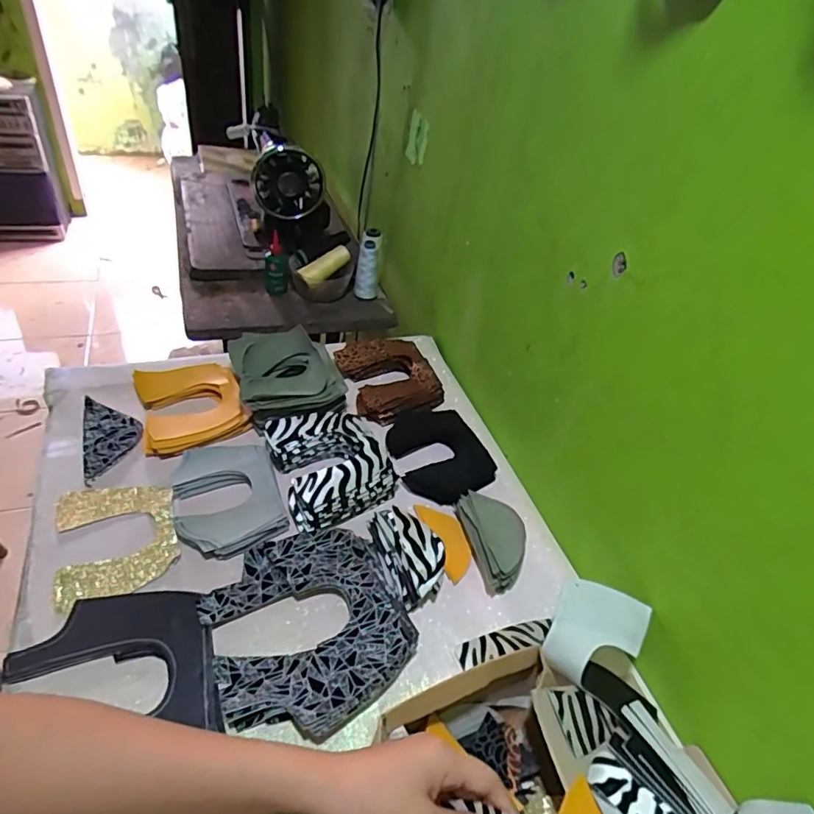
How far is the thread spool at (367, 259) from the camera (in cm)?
105.9
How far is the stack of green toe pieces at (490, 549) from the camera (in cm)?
65.7
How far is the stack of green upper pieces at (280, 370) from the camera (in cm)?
80.0
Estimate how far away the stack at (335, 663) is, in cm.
54.9
